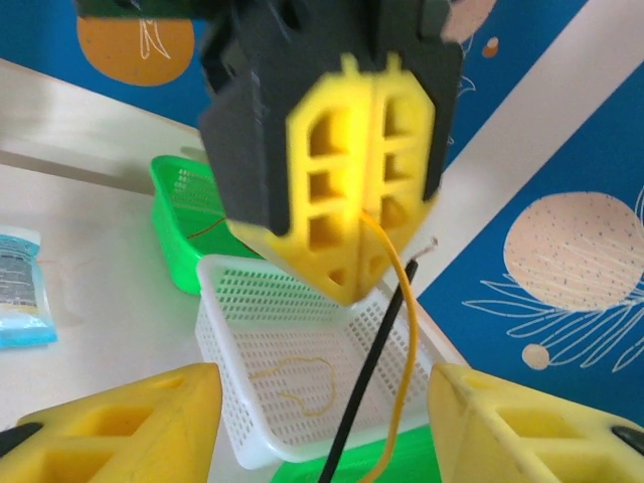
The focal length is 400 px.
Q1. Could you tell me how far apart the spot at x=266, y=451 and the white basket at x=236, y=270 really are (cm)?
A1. 23.4

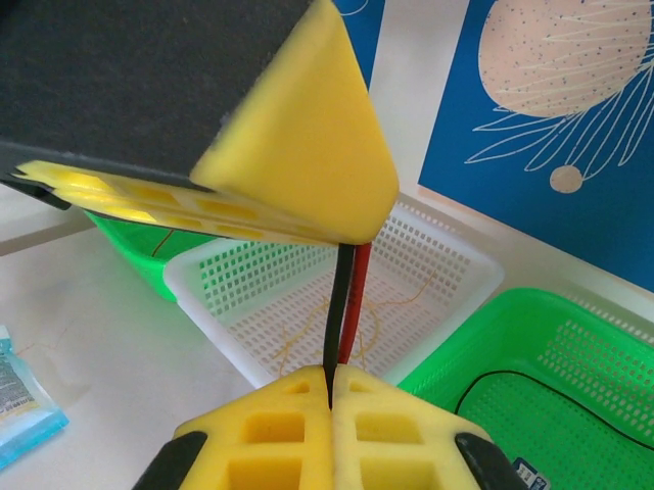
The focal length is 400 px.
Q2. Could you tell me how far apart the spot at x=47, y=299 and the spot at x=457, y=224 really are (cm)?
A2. 57.4

